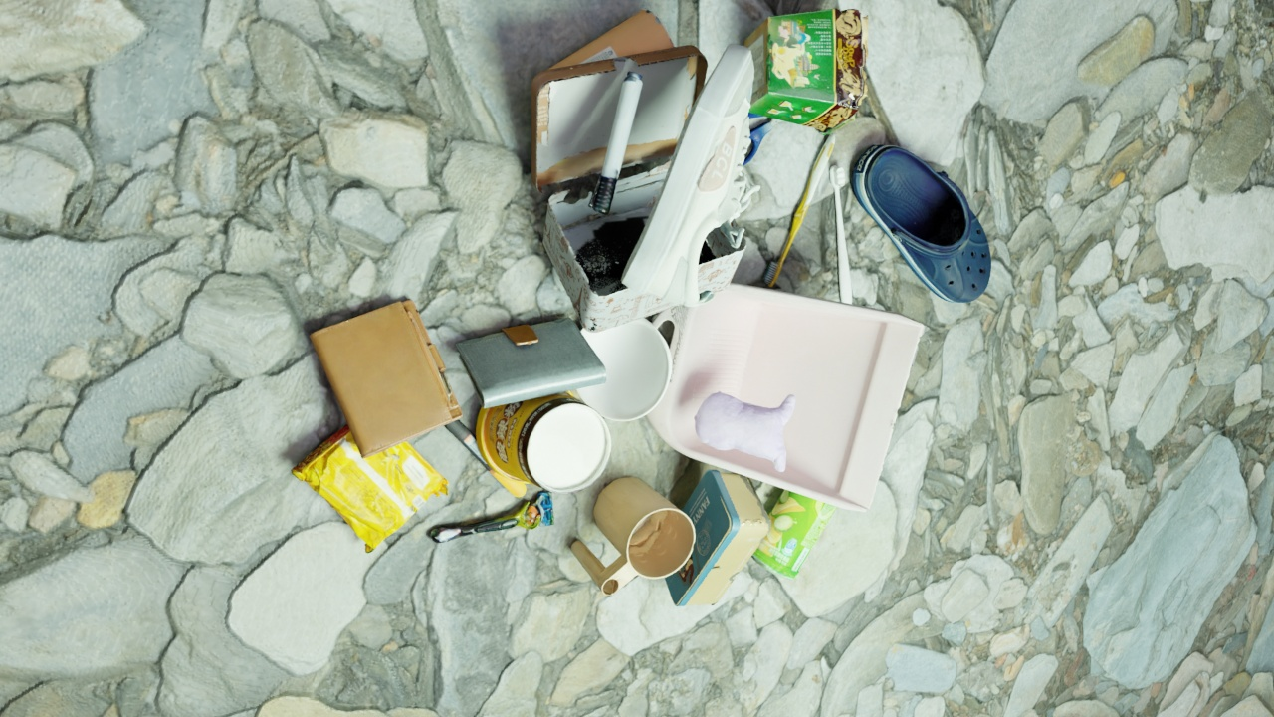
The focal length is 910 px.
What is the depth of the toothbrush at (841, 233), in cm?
110.6
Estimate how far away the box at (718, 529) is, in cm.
105.6
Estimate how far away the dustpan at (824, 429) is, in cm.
100.4
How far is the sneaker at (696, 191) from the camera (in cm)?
82.6
